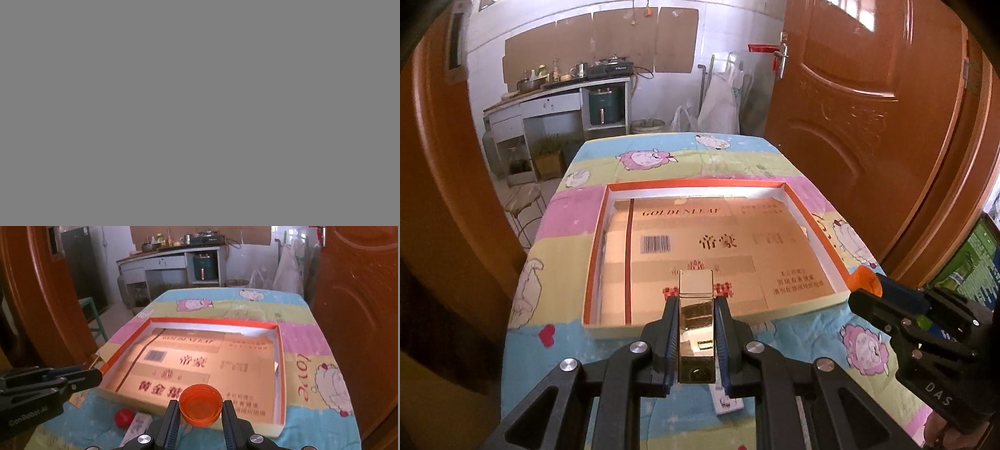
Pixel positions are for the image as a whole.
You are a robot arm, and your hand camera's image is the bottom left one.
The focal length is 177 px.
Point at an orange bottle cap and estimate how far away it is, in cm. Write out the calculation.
Location: (201, 405)
Edge pixels: (201, 383), (201, 427)
Span in the image = 427 - 383 = 44 px
Actual span ≈ 3.1 cm
Depth = focal length · actual span / span in the image = 177 · 3.1 / 44 = 12.5 cm
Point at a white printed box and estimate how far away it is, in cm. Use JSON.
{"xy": [138, 428], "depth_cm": 21.3}
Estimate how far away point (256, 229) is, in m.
1.538
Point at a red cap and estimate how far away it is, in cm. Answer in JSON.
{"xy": [124, 418], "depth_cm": 22.5}
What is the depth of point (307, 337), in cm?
35.1
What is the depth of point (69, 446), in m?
0.192
